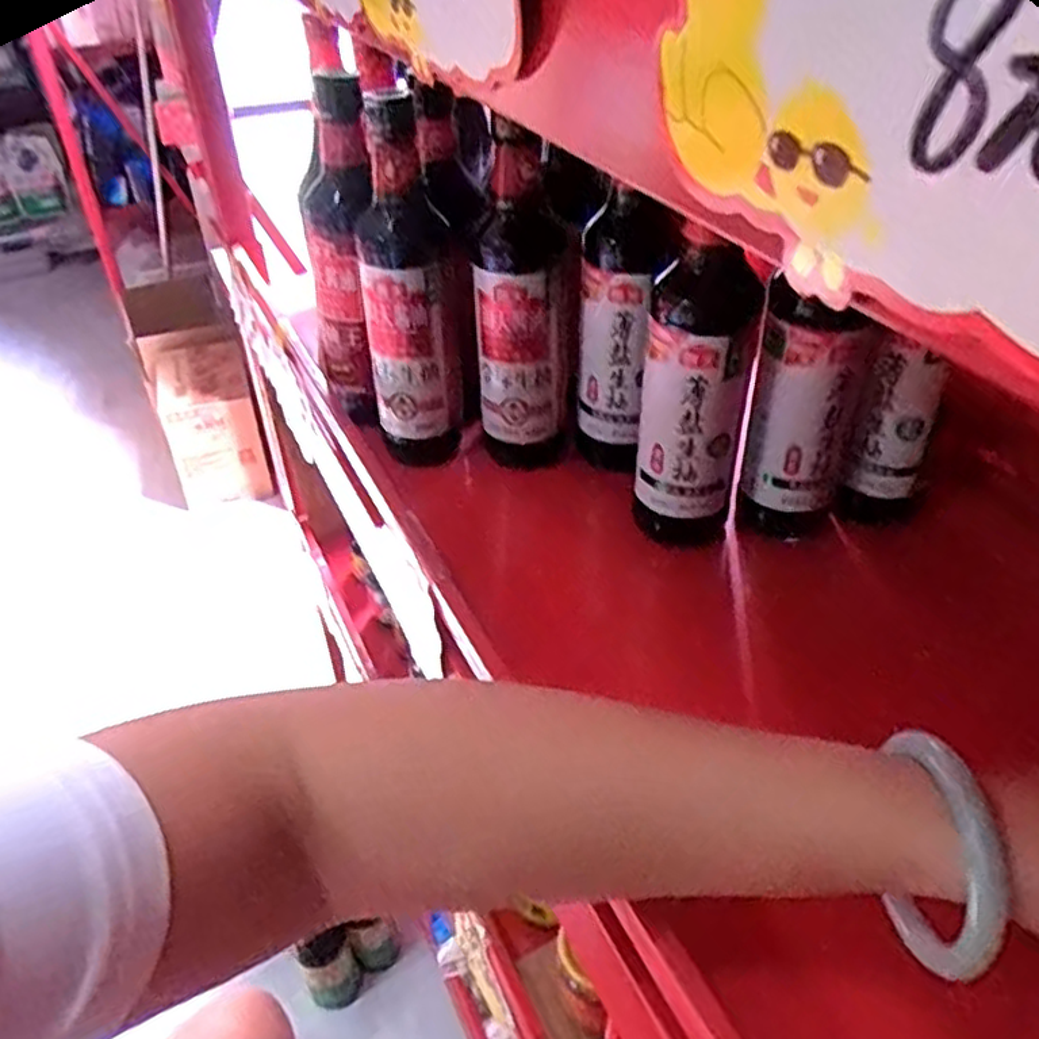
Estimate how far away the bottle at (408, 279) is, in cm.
56.4
